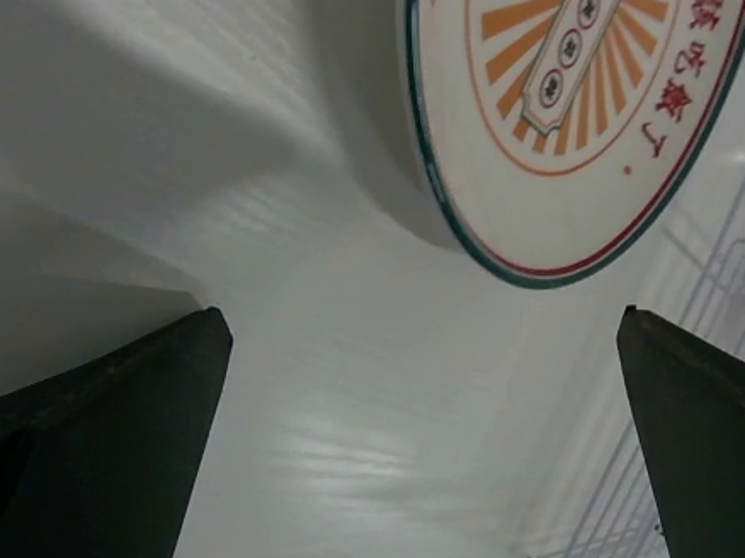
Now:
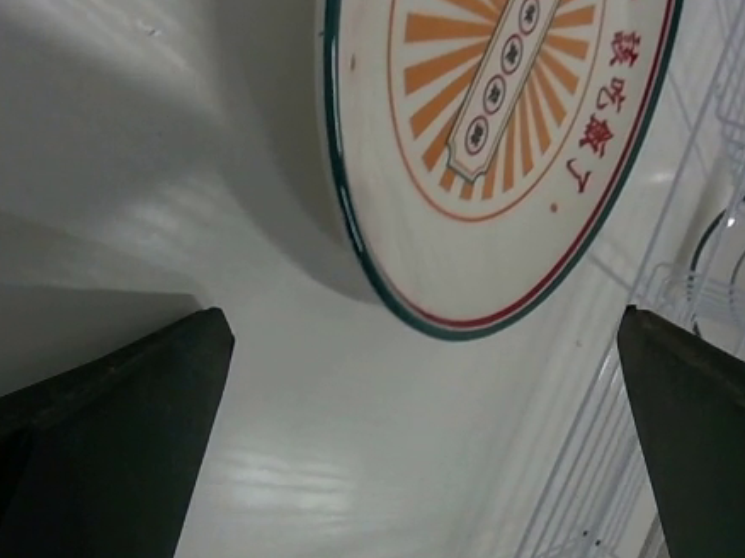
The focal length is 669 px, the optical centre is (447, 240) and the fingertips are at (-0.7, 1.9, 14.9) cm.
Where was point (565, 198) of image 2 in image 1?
[639, 161]
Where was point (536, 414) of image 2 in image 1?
[606, 388]
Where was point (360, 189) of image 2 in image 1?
[437, 130]
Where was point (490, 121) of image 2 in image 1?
[565, 75]
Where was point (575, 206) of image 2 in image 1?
[650, 170]
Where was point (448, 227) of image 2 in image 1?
[521, 177]
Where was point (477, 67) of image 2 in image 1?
[553, 19]
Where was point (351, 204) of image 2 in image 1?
[429, 144]
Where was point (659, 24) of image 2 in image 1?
out of view
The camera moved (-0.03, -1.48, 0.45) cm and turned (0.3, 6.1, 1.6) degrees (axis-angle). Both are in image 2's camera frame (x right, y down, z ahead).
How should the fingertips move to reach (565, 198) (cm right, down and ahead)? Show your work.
In image 1: (639, 161)
Lens distortion: small
With the camera's turn undone = (639, 161) rotated by (-0.3, -6.1, -1.6) degrees = (562, 162)
Parallax in y = 162 - 198 = -36 px
Pixels from centre = 162 - 240 = -78 px
Depth = (focal length × move down - pixels from centre × move ahead) / parallax = (669 × (-1.48) - (-78) × 0.45) / (-36) = (-990.12 - (-35.1)) / (-36) = -955.02 / (-36) = 26.5 cm
Right of the camera = (x - centre x) × depth / focal length = (565 - 447) × 26.5 / 669 = 4.7 cm
Down from the camera = (y - centre y) × depth / focal length = (198 - 240) × 26.5 / 669 = -1.7 cm
From the fingertips = (right, down, depth) - fingertips = (4.7, -1.7, 26.5) - (-0.7, 1.9, 14.9) = (5.4, -3.6, 11.6) cm
Between the fingers? no
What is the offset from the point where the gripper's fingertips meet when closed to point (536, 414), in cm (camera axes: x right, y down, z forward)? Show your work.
In image 1: (606, 388)
Lens distortion: small
With the camera's turn undone = (606, 388) rotated by (-0.3, -6.1, -1.6) degrees = (536, 385)
Parallax in y = 385 - 414 = -29 px
Pixels from centre = 385 - 240 = 145 px
Depth = (focal length × move down - pixels from centre × move ahead) / parallax = (669 × (-1.48) - 145 × 0.45) / (-29) = (-990.12 - 65.25) / (-29) = -1055.37 / (-29) = 36.4 cm
Right of the camera = (x - centre x) × depth / focal length = (536 - 447) × 36.4 / 669 = 4.8 cm
Down from the camera = (y - centre y) × depth / focal length = (414 - 240) × 36.4 / 669 = 9.5 cm
From the fingertips = (right, down, depth) - fingertips = (4.8, 9.5, 36.4) - (-0.7, 1.9, 14.9) = (5.5, 7.6, 21.5) cm
Between the fingers? no
